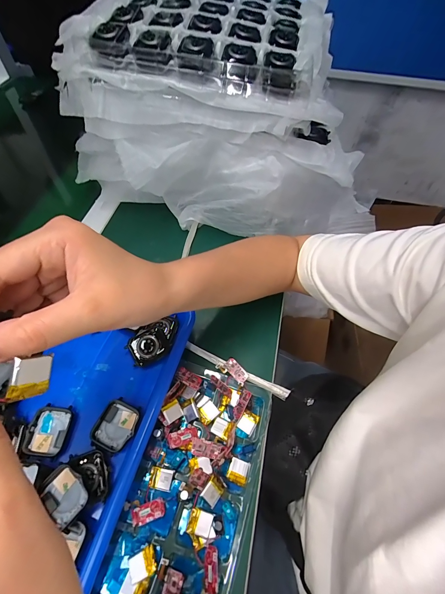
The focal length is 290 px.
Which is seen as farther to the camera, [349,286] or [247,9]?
[247,9]

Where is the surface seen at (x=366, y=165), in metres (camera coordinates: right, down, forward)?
(0.530, -0.485, 1.051)

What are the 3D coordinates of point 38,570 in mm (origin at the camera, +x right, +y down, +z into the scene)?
(-58, 85, 89)

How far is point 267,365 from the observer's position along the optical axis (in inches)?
13.91

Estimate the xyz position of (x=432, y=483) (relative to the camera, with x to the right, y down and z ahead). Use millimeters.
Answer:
(142, 126, 193)

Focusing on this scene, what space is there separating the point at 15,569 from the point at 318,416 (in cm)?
38.8

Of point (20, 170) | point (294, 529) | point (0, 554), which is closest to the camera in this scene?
point (0, 554)

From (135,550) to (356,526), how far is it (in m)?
0.19

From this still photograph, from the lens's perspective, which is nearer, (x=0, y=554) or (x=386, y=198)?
(x=0, y=554)

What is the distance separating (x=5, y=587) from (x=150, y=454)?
0.692 feet

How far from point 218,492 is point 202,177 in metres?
0.38

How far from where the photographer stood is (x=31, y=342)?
13.4 centimetres

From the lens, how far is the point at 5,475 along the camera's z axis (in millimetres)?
101

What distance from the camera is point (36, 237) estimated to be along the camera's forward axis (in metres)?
0.15

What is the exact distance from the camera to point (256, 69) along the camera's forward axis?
0.30m

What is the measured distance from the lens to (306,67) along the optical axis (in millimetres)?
304

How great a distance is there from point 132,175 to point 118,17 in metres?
0.18

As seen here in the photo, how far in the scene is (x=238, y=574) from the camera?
24.2 centimetres

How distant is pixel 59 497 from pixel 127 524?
62 mm

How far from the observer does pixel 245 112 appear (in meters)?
0.33

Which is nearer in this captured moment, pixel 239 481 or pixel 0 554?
pixel 0 554

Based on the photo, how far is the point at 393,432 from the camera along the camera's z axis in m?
0.24

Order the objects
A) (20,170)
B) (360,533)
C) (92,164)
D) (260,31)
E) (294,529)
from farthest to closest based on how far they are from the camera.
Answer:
1. (20,170)
2. (92,164)
3. (294,529)
4. (260,31)
5. (360,533)
